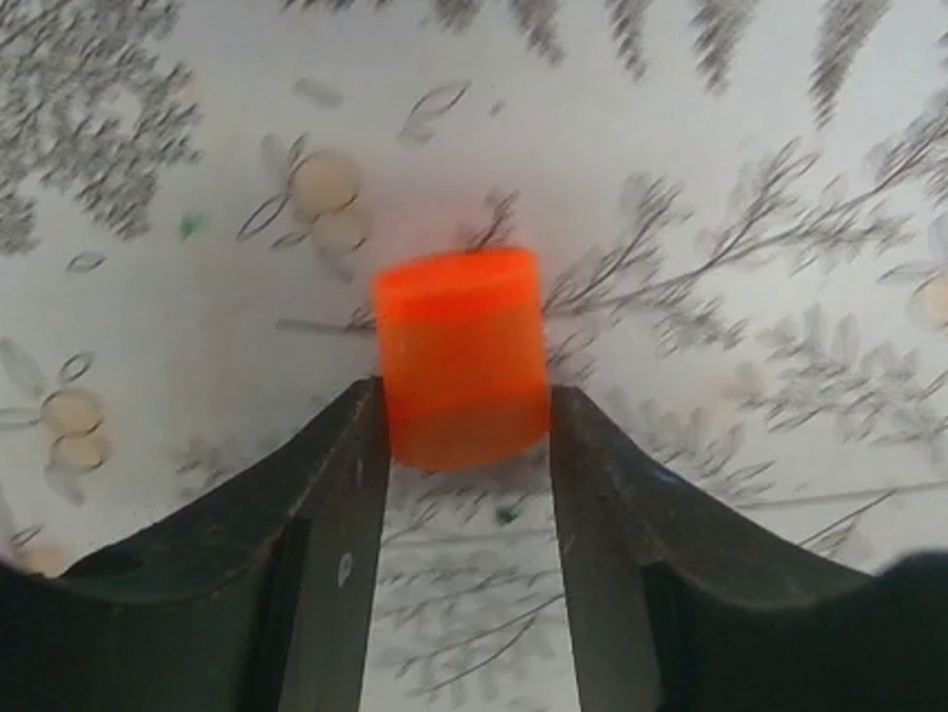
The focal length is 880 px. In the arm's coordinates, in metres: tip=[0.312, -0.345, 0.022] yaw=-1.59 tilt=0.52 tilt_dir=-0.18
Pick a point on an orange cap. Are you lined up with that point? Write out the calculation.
Orange cap: pixel (459, 314)
Spot straight below the gripper: (466, 405)
Offset right in the picture ≈ -0.001 m
Offset up in the picture ≈ 0.020 m
Picture right, in the arm's axes = (cos(yaw), sin(yaw)) = (cos(-1.59), sin(-1.59)) = (-0.019, -1.000)
Picture up, in the arm's axes = (-sin(yaw), cos(yaw)) = (1.000, -0.019)
Move = offset right × picture right + offset up × picture up = -0.001 × (-0.019, -1.000) + 0.020 × (1.000, -0.019) = (0.020, 0.001) m
Goal = tip + move = (0.312, -0.345) + (0.020, 0.001) = (0.332, -0.344) m
Length of the move = √(0.020² + 0.001²) = 0.02002 m
Lined up (within 0.02 m)? 0.02002 ≥ 0.02, so no
